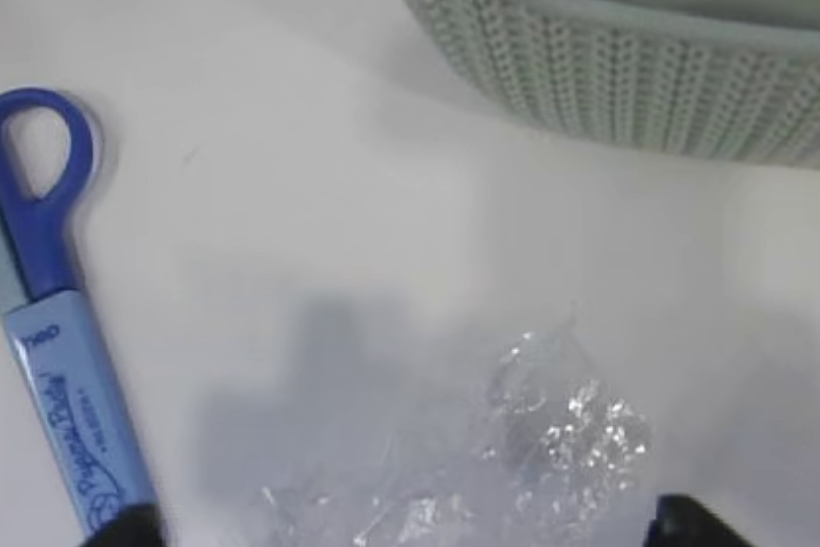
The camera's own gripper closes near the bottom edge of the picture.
Robot self-check: advance 6.6 cm in gripper direction; still short of the blue scissors? Yes or no?
yes

Does the ray from the fingers go within 4 cm of the blue scissors? Yes or no?
no

